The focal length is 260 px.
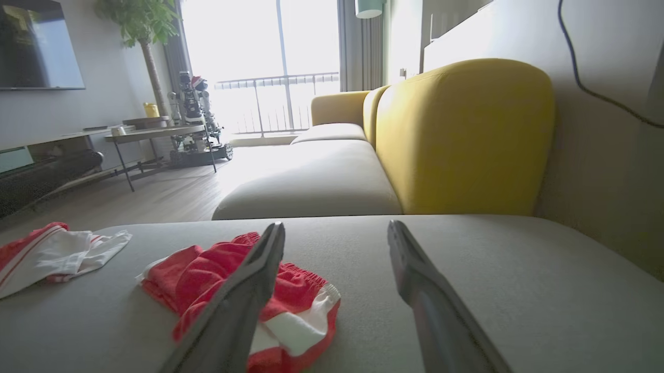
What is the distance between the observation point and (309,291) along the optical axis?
272 millimetres

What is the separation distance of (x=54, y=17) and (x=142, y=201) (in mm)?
1942

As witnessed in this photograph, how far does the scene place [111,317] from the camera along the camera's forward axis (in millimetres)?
308

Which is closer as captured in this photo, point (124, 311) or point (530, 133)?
point (124, 311)

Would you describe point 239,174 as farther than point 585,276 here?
Yes

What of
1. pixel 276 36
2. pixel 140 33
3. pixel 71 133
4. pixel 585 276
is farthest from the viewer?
pixel 276 36

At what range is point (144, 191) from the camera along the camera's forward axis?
213.8 centimetres

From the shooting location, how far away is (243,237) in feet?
1.160

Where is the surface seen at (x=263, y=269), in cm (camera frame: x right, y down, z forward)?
(-2.4, 2.1, 8.8)

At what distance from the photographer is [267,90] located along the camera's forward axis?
3.938 meters

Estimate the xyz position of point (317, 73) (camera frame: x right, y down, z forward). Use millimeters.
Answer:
(-216, -1996, 3790)

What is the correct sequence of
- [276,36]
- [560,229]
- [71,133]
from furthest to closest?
[276,36], [71,133], [560,229]

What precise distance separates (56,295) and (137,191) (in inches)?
88.38

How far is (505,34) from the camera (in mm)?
774

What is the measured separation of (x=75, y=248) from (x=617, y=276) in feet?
2.776

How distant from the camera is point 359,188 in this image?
780 millimetres

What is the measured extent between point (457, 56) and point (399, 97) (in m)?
0.513

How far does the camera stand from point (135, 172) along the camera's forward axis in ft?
9.405

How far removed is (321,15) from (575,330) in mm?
4295

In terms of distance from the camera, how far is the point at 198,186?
220.0cm

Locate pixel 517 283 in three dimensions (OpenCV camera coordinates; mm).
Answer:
(236, 97, 322)

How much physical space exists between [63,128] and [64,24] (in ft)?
3.137

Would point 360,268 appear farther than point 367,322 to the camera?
Yes
